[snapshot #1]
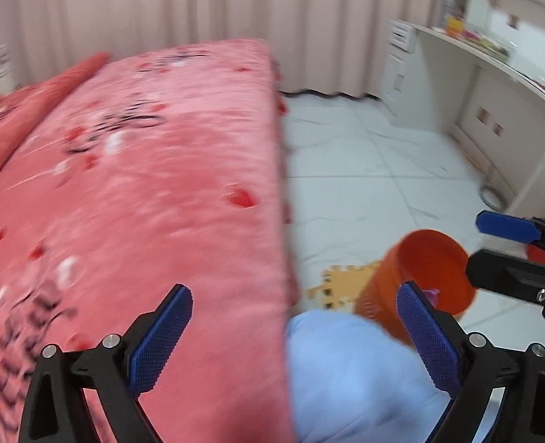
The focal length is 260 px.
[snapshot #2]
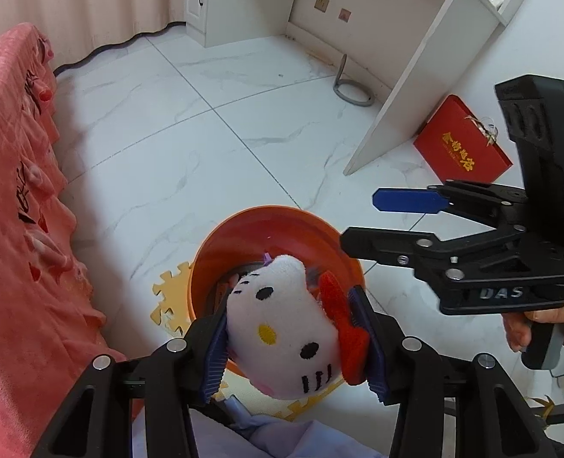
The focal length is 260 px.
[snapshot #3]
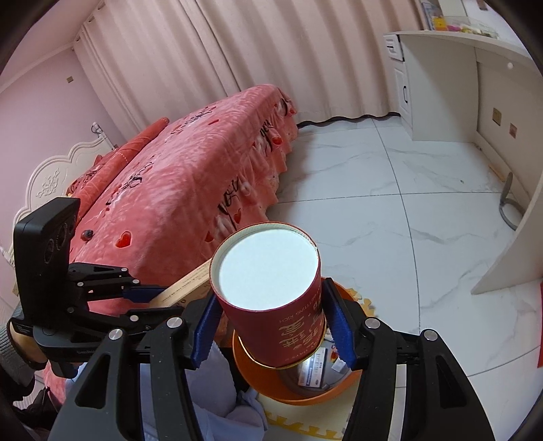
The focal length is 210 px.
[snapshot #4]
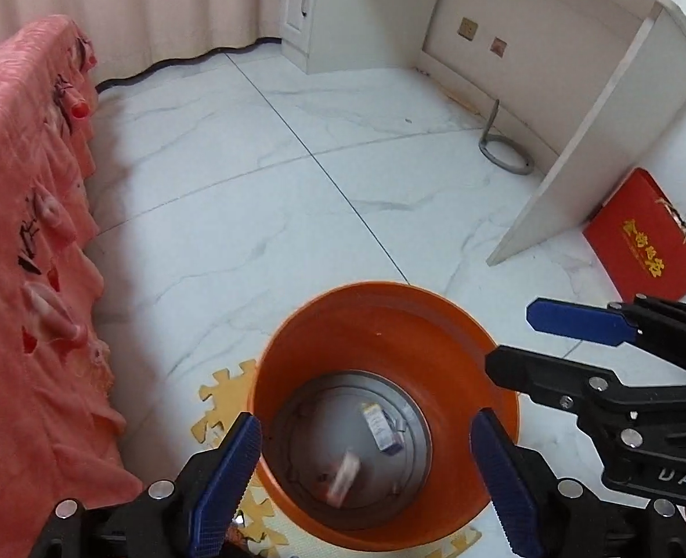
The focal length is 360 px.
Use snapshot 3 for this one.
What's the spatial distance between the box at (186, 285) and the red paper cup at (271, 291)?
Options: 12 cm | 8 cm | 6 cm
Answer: 12 cm
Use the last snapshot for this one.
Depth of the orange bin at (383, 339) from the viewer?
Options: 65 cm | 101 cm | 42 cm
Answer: 42 cm
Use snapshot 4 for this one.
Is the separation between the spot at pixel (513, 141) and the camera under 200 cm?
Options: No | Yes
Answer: Yes
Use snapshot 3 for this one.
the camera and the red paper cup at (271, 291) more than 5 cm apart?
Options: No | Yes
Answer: Yes
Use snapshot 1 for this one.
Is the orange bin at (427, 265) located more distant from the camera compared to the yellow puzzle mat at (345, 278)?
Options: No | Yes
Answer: No
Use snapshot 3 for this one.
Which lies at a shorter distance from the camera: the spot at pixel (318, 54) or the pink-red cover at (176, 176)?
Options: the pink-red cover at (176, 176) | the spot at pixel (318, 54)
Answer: the pink-red cover at (176, 176)
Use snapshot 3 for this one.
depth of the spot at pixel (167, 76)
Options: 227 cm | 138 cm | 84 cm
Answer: 138 cm
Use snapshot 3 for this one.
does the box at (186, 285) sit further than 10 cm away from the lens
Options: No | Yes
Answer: Yes
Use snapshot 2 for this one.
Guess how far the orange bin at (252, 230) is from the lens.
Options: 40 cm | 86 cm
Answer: 40 cm
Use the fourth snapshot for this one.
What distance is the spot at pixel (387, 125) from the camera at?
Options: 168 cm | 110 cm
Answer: 110 cm
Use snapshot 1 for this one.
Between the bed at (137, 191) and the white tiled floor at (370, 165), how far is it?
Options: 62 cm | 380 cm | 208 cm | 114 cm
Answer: 114 cm
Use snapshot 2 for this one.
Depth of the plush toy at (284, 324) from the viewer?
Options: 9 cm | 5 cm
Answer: 9 cm
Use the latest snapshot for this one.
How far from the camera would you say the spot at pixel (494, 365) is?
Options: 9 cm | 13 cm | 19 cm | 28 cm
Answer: 13 cm
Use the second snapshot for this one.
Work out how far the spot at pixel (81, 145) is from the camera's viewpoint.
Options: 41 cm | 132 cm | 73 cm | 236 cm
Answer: 73 cm
